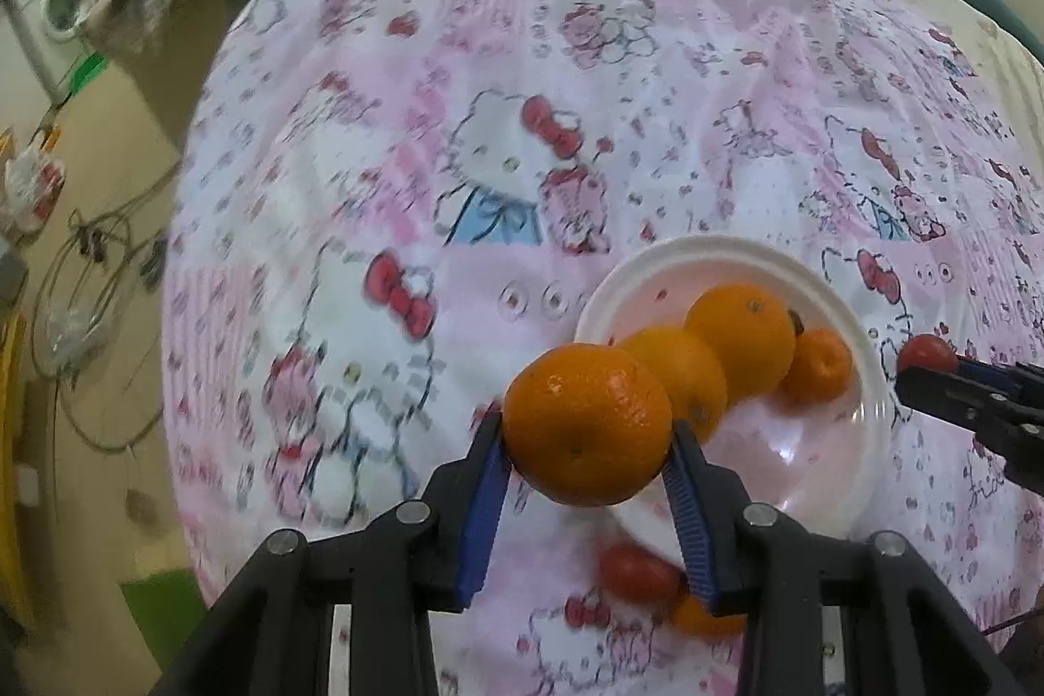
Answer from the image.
the red tomato at (632,573) camera depth (centimeters)	17.7
the orange at (583,414) breadth (centimeters)	3.9
the orange at (583,414) range from camera (centimeters)	9.6
nearer of the pink bowl and the pink cartoon-cat printed bedspread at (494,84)	pink bowl
